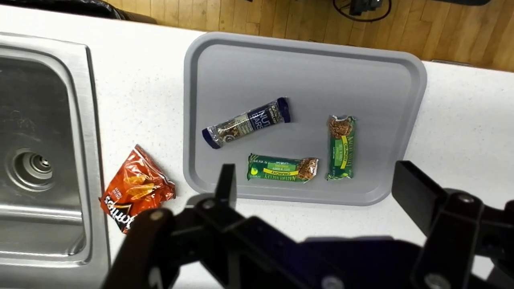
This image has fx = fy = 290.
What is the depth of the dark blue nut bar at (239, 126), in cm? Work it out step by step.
True span ≈ 16.2 cm
Endpoints: (205, 139), (288, 108)
Span in the image = sqrt((288 - 205)^2 + (139 - 108)^2) = 89 px
Distance from the camera = focal length * true span / span in the image = 290 * 16.2 / 89 = 52.8 cm
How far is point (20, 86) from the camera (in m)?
0.567
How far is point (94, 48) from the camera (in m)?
0.481
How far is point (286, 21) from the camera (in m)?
1.303
